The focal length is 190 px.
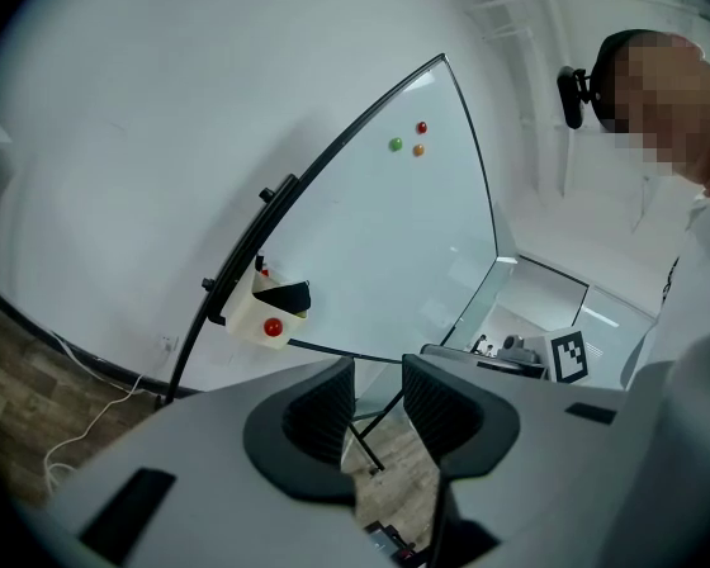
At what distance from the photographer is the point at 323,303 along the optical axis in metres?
0.483

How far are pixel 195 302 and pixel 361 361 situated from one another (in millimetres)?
1080

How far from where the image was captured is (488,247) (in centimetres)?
93.5

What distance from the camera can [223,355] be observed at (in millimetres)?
785

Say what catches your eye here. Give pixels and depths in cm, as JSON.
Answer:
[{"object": "eraser", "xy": [285, 296], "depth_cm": 32.7}]

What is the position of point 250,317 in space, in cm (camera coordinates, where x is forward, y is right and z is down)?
(28.4, -16.4, 5.4)

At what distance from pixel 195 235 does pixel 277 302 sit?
1.680ft

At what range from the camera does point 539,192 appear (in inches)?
68.13

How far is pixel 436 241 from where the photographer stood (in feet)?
2.045

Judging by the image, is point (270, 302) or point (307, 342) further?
point (307, 342)

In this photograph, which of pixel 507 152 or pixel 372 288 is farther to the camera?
pixel 507 152

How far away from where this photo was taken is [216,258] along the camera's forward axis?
62.1 centimetres

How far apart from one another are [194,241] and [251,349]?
1.783 feet

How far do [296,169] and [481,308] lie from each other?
177.6cm

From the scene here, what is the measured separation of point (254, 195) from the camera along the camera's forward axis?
23.49 inches

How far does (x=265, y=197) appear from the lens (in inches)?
11.90

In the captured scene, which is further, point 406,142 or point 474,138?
point 474,138

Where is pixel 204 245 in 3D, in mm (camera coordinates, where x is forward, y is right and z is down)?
(580, -531, -125)
